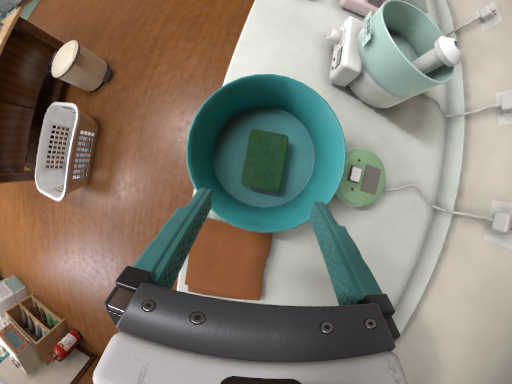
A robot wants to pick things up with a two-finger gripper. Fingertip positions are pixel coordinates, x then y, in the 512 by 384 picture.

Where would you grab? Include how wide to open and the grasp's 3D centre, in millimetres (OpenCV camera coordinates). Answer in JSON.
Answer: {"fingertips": [[237, 159], [288, 170]], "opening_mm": 90, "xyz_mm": [12, -47, 364]}

